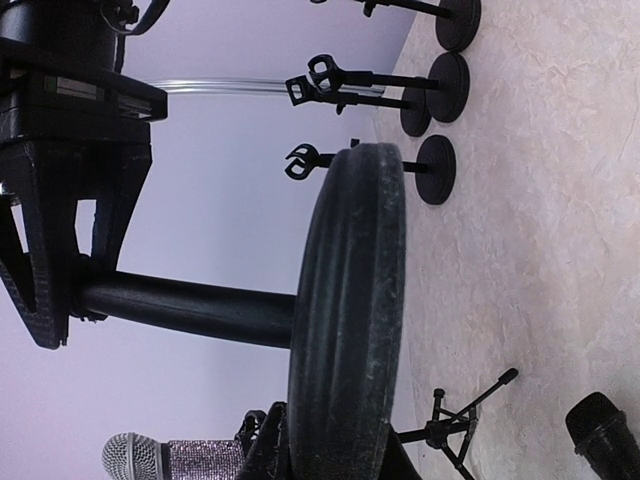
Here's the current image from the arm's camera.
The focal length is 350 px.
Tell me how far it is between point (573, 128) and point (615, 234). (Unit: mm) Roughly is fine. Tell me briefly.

Measured point to point, point (573, 128) and point (615, 234) are 108 millimetres apart.

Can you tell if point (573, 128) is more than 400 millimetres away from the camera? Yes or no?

No

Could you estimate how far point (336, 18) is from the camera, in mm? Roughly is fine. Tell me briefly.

Looking through the camera, point (336, 18) is about 672 millimetres away.

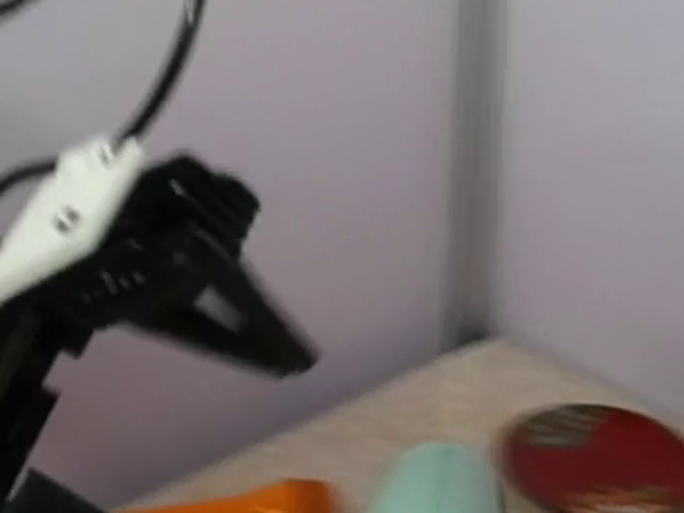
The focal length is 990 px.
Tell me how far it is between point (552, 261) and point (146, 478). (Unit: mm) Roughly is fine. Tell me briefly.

Measured point to point, point (552, 261) and point (146, 478) are 404 millimetres apart.

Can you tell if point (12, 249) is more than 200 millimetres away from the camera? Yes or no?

Yes

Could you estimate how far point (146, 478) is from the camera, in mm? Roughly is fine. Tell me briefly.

Looking through the camera, point (146, 478) is about 763 millimetres away.

